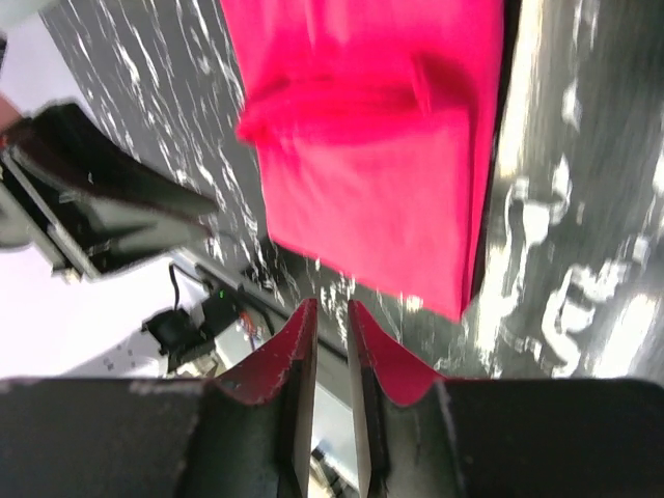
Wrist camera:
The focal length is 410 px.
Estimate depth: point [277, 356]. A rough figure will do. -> About 9 centimeters.
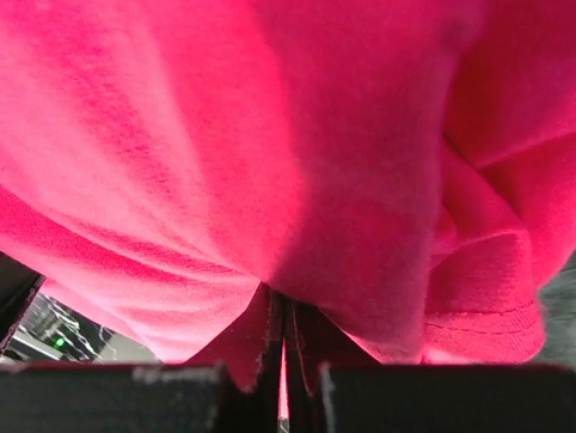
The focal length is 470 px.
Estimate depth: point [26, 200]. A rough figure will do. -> About 13 centimeters.
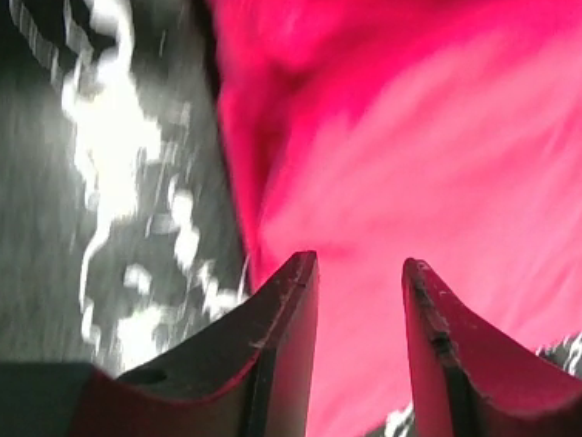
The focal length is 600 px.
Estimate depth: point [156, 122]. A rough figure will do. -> About 19 centimeters.
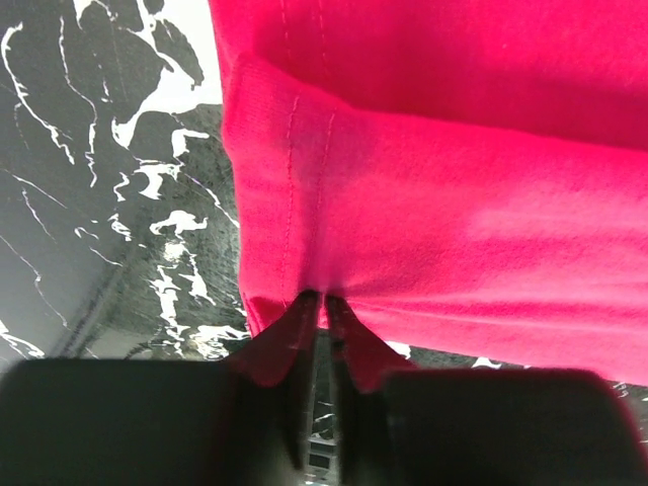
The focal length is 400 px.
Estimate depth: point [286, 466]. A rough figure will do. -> About 7 centimeters.
